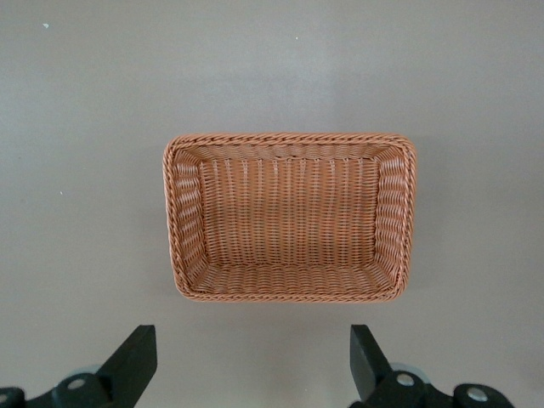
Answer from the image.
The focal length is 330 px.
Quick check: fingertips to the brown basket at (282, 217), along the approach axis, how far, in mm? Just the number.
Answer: 355
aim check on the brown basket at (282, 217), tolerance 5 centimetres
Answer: yes
